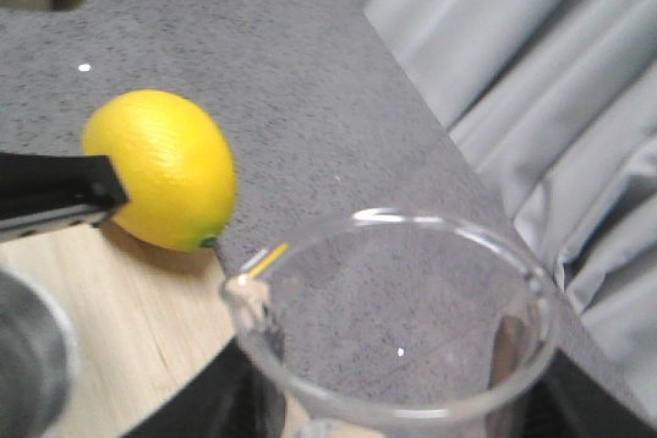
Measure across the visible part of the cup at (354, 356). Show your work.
Real size ≈ 4.4 cm
Edges: (248, 356), (551, 356)
Size in pixels = 551 - 248 = 303 px
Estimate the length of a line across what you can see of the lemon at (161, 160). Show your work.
Real size ≈ 8.0 cm
Edges: (130, 92), (200, 246)
Size in pixels = √((200 - 130)² + (246 - 92)²) = 169 px
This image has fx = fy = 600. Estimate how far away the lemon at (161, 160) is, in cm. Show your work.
Distance from the camera = focal length × real size / size in pixels = 600 × 8.0 / 169 = 28.4 cm
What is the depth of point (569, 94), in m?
0.54
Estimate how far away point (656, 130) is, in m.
0.49
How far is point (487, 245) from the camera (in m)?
0.10
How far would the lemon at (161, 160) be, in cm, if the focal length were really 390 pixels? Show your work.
Distance from the camera = focal length × real size / size in pixels = 390 × 8.0 / 169 = 18.5 cm
